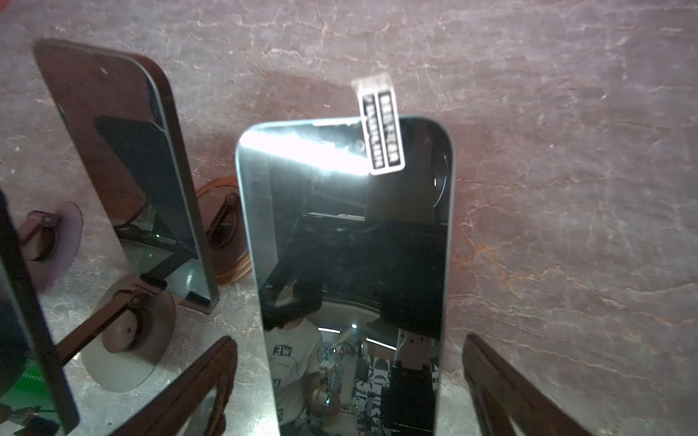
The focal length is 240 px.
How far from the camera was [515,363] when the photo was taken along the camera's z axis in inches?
6.29

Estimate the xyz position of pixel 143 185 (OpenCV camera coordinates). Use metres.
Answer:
(-0.109, -0.013, 0.133)

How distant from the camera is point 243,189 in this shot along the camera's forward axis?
8.5 centimetres

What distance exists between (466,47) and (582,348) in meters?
0.249

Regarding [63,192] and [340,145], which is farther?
[63,192]

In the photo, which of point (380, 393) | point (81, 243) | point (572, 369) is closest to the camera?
point (380, 393)

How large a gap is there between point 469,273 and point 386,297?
0.390 feet

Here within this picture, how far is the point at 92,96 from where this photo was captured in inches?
4.48

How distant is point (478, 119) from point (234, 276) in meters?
0.244

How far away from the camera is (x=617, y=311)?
0.160 meters

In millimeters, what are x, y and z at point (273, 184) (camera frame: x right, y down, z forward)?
(-24, -9, 83)

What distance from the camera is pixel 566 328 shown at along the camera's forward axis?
0.529ft

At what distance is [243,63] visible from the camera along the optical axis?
0.914 feet

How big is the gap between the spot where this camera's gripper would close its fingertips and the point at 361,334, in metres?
0.010

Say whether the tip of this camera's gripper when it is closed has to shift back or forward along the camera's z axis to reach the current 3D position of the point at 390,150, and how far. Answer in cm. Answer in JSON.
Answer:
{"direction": "back", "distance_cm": 2.2}

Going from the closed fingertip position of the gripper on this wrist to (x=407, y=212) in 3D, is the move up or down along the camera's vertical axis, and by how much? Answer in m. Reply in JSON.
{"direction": "up", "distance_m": 0.050}

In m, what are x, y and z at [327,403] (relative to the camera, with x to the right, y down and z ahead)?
(-0.007, 0.078, 0.106)

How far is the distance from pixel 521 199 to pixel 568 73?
0.123m

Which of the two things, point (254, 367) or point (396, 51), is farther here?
point (396, 51)

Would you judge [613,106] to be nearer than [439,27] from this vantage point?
Yes

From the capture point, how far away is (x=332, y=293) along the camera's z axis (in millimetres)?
91

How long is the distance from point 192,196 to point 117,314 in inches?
5.66

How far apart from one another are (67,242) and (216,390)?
0.286 m

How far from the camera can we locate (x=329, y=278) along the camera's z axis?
8.9cm

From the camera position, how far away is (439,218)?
0.076m

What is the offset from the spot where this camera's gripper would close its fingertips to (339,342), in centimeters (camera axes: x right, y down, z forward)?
(-0.1, -0.2, 0.2)

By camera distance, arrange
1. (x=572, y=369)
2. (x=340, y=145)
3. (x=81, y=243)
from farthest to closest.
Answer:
(x=81, y=243), (x=572, y=369), (x=340, y=145)
